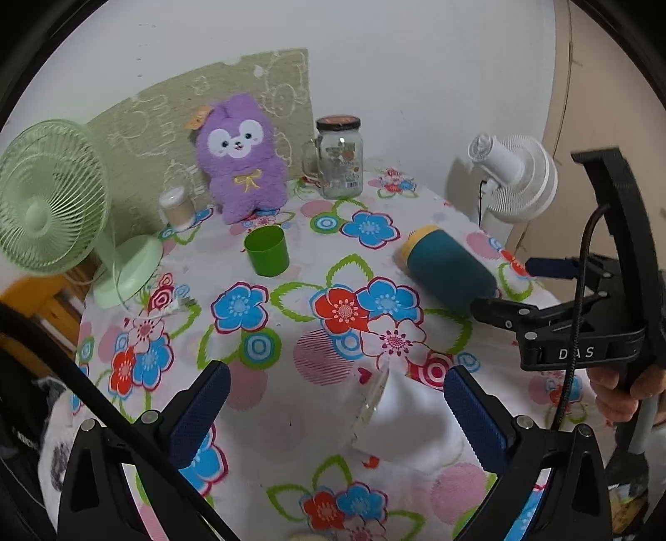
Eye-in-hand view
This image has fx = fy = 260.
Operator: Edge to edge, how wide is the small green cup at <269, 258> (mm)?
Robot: around 48 mm
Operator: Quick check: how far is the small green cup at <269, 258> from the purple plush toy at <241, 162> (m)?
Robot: around 0.182 m
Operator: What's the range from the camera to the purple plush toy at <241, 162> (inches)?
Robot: around 13.7 in
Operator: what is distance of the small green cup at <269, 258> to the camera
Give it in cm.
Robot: around 30.0 cm
